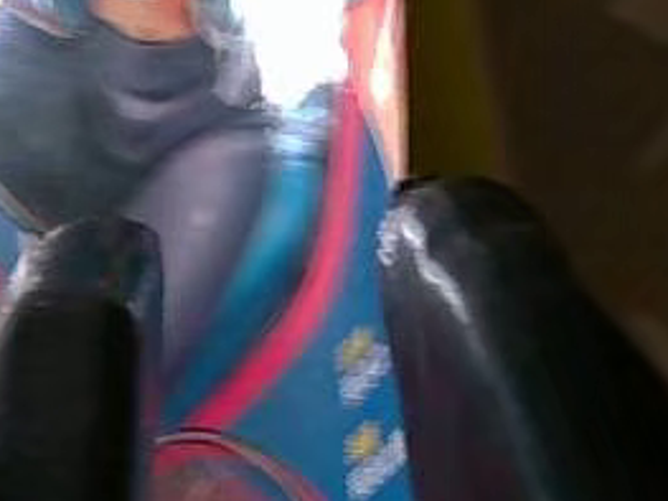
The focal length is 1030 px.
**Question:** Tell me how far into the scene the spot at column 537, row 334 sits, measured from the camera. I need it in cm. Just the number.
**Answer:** 7.4

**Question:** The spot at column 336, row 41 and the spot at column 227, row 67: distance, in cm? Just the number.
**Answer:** 1.9

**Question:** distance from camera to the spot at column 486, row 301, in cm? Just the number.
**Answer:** 7.8

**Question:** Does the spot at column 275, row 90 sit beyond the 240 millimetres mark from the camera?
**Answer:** Nope.

